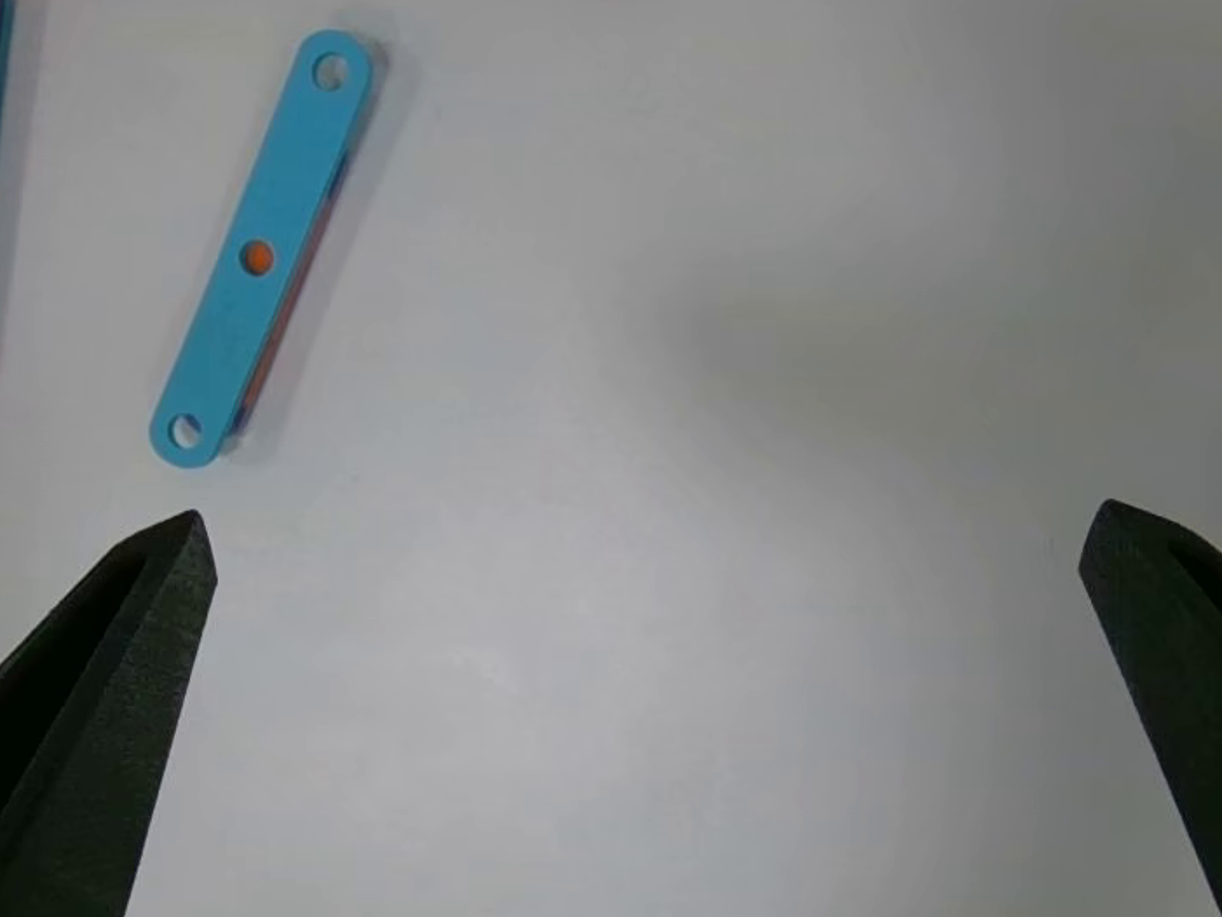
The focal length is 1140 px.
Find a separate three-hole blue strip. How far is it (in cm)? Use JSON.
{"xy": [323, 95], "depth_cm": 28.8}
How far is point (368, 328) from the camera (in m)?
0.31
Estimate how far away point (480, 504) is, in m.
0.31
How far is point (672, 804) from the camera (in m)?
0.32
